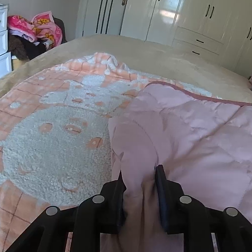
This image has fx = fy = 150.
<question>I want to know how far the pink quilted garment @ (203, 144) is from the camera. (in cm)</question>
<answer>14.6cm</answer>
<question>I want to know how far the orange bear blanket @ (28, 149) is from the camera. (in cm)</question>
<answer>19.9cm</answer>
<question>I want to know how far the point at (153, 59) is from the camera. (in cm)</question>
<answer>71.0cm</answer>
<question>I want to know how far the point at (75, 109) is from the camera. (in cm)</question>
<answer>28.7cm</answer>
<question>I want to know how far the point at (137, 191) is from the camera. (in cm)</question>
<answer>9.6cm</answer>
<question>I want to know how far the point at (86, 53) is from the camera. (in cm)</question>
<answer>61.1cm</answer>
